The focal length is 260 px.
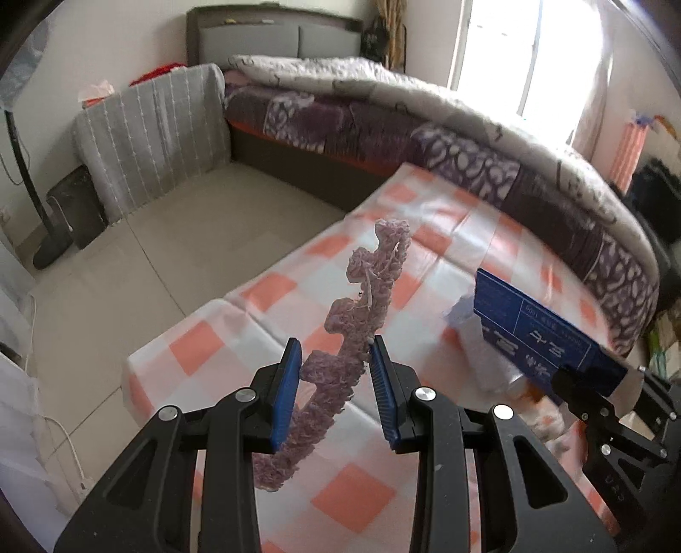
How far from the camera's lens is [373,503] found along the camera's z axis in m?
0.17

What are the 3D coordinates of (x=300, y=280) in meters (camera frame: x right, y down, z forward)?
(-0.042, -0.002, 0.317)

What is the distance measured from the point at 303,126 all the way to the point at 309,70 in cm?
74.2

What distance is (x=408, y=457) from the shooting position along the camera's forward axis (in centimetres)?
19.5

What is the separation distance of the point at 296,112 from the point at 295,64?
715mm

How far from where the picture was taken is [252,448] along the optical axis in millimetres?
61

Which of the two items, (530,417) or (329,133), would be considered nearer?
(530,417)

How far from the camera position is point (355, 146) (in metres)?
0.64

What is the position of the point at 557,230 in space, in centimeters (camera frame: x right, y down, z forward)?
(47.6, -11.2, 40.4)

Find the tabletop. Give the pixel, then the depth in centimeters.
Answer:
[447, 255], 36.7 centimeters

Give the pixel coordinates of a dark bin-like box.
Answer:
(78, 204)

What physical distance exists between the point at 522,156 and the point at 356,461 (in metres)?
0.69

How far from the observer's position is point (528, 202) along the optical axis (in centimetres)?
43.1

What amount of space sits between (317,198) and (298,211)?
93 mm

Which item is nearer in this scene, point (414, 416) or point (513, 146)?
point (414, 416)

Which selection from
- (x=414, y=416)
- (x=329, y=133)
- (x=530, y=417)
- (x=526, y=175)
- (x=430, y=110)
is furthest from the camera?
(x=329, y=133)

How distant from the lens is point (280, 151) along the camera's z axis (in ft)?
2.87

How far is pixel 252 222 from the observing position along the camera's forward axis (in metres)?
0.82

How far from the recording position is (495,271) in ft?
1.15
